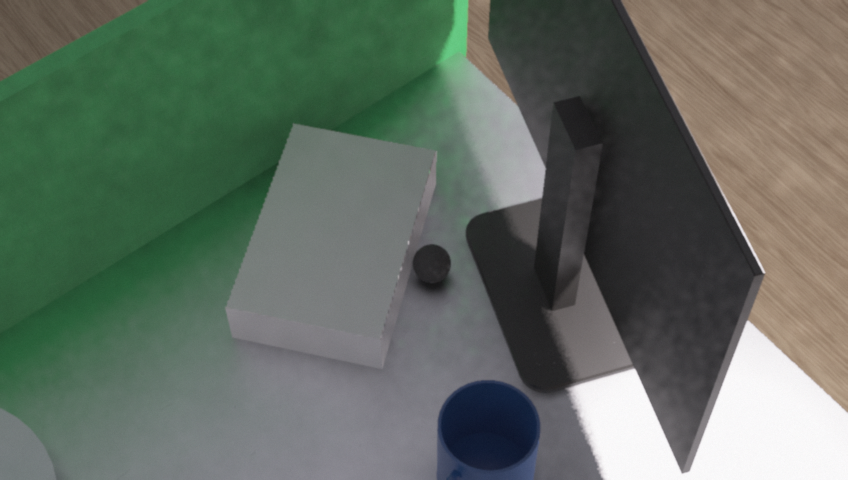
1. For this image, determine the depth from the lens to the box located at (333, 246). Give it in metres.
About 1.40 m
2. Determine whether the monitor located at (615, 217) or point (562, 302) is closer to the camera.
The monitor located at (615, 217)
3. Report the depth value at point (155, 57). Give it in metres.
About 1.28 m
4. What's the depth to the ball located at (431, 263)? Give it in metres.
About 1.41 m
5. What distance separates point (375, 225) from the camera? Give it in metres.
About 1.41 m
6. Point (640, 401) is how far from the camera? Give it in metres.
About 1.37 m
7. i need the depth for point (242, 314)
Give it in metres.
About 1.36 m
